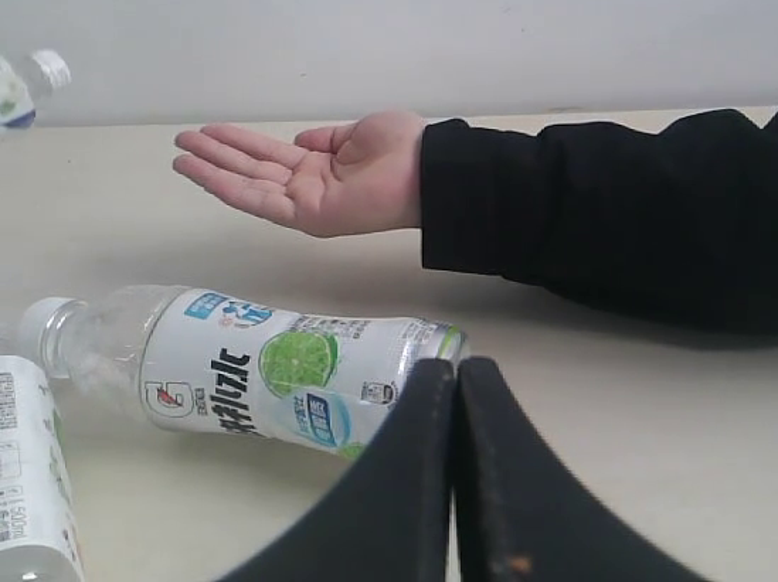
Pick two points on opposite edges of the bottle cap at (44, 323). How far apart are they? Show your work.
True size ~ 3.6 cm
Opposite edges: (41, 367), (47, 298)
Size in the image = sqrt((47 - 41)**2 + (367 - 298)**2) = 69 px
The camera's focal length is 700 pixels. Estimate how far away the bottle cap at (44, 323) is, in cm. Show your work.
Depth = focal length * true size / size in the image = 700 * 3.6 / 69 = 36.5 cm
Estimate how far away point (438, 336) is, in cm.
29.7
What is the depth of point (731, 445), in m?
0.346
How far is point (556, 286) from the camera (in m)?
0.396
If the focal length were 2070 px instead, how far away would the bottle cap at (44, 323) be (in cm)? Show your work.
Depth = focal length * true size / size in the image = 2070 * 3.6 / 69 = 108.0 cm
